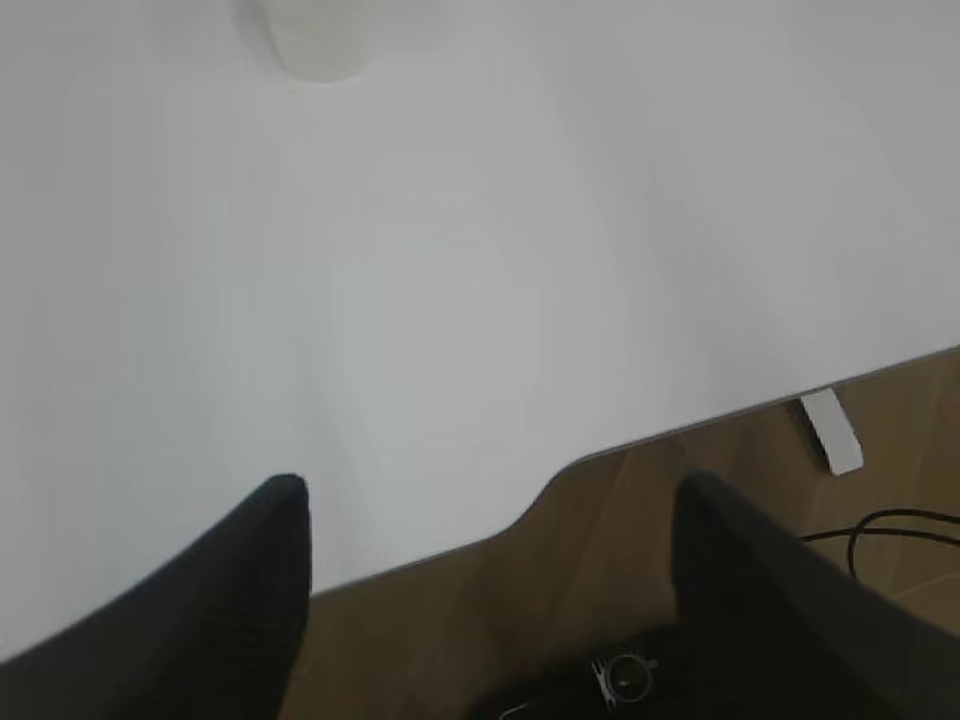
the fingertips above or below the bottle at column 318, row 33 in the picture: Below.
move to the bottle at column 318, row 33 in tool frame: 3.7 inches left, 3.2 inches up, 13.7 inches forward.
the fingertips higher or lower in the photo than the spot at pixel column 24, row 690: Higher.
